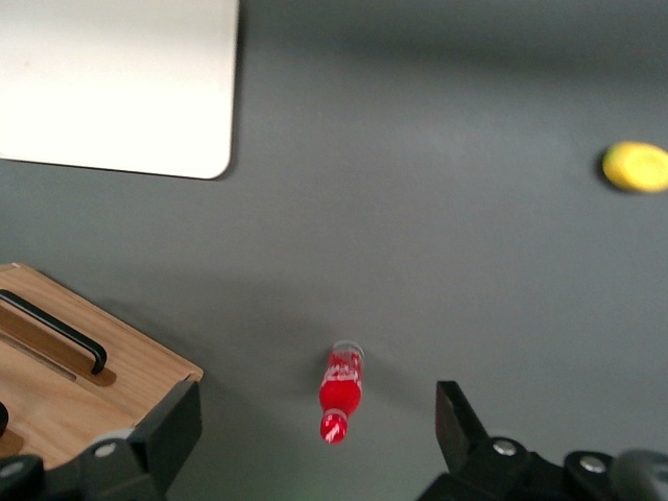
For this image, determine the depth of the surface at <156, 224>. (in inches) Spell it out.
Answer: Twenty-three inches.
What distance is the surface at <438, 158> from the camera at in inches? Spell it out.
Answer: Twenty-two inches.
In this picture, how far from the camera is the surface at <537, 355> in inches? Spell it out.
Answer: Twenty-three inches.
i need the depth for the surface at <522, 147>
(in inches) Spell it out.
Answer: Twenty-one inches.
